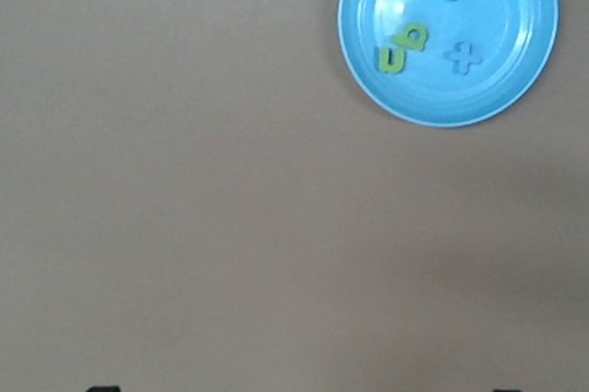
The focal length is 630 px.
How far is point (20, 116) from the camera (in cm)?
64.2
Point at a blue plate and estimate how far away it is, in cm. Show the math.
Location: (449, 4)
Edge pixels: (339, 15), (557, 15)
Size in the image = 557 − 339 = 218 px
Actual size ≈ 19.9 cm
Distance = focal length × actual size ÷ size in the image = 630 × 19.9 ÷ 218 = 57.5 cm
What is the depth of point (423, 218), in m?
0.636
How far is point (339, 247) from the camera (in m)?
0.649
